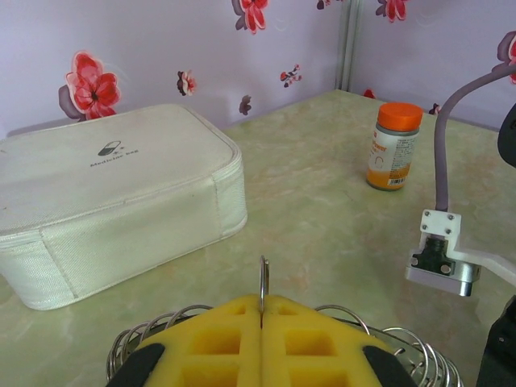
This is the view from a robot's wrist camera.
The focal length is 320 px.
Which way, left or right, would I slide the gripper in a photo edit to move it toward the orange-capped bottle at (395,149)?
Right.

From the camera's view, to sweep the orange-capped bottle at (395,149) away from the gripper, do you sweep to the left?
No.

